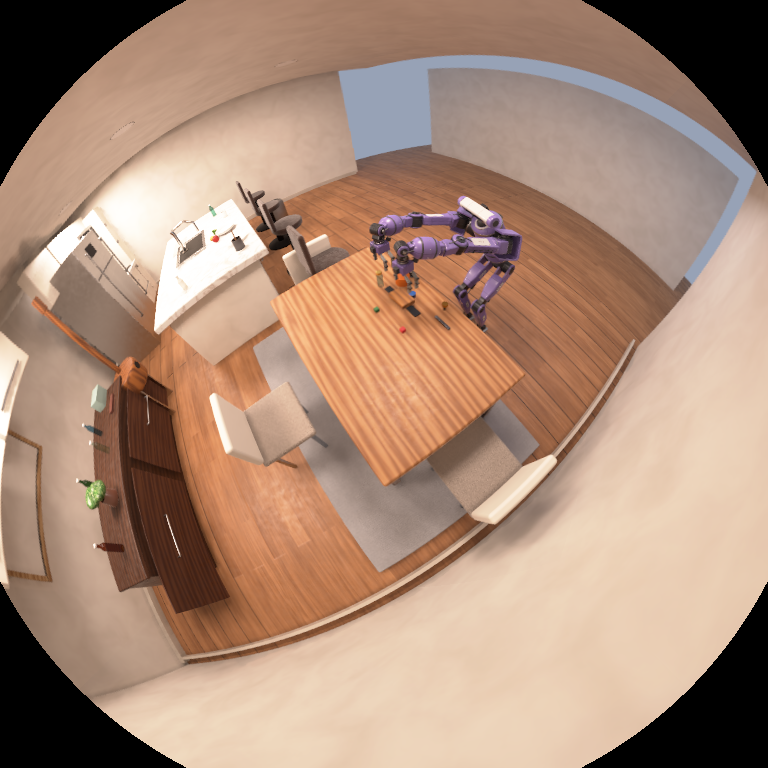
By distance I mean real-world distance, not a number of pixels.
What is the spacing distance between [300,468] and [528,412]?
197.0cm

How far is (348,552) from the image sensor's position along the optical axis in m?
1.66

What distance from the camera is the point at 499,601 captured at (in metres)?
0.69

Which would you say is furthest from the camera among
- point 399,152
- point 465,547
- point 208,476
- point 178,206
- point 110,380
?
point 399,152

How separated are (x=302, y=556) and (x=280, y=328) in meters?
2.28

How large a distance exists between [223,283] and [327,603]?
287.4cm

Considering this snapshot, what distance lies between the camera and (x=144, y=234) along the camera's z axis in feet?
9.87

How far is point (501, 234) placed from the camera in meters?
1.32

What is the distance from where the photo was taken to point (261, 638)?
4.223 feet

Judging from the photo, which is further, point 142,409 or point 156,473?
point 142,409

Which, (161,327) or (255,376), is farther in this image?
(255,376)

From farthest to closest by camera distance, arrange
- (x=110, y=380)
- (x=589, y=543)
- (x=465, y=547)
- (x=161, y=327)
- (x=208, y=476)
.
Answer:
(x=110, y=380)
(x=208, y=476)
(x=161, y=327)
(x=465, y=547)
(x=589, y=543)

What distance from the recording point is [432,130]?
188.03 inches

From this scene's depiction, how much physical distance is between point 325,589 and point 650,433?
230.2cm

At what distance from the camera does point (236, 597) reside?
1474mm

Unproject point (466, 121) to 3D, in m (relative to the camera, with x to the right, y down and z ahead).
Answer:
(2.038, -6.484, 3.831)

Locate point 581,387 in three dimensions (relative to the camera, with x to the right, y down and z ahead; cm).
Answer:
(189.8, 3.4, 200.0)

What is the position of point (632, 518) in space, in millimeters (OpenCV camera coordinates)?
(804, 435, 482)

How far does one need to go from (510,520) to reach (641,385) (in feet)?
4.66

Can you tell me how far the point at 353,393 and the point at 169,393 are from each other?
275.1cm

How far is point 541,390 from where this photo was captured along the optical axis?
6.712 feet

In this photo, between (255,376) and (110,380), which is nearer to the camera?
(255,376)

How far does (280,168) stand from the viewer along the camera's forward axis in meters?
3.89
